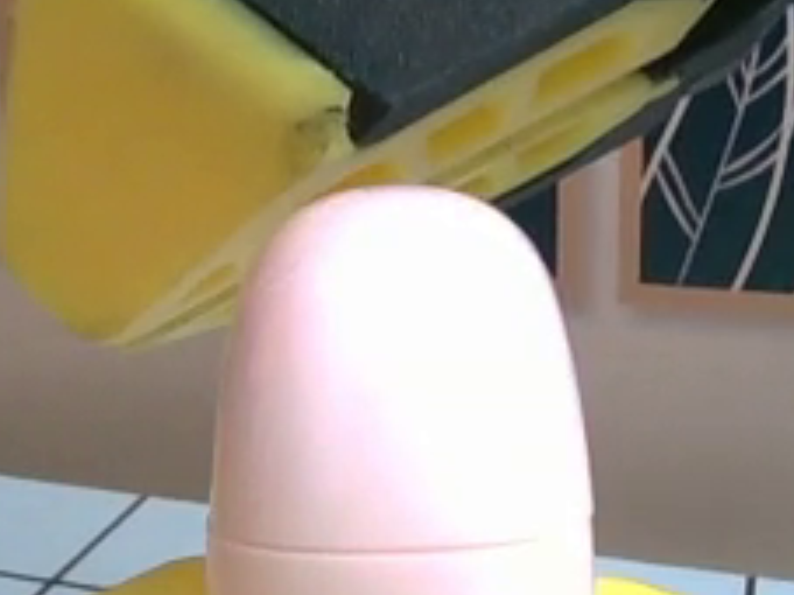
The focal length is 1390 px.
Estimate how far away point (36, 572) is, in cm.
63.0
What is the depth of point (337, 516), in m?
0.07
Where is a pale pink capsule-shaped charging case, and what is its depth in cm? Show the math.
Location: (400, 421)
Edge pixels: (208, 585), (592, 577)
Apparent size = √((592 − 208)² + (585 − 577)²) = 384 px
Physical size ≈ 1.9 cm
Distance = focal length × physical size / apparent size = 1390 × 1.9 / 384 = 6.9 cm
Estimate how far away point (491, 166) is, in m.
0.14
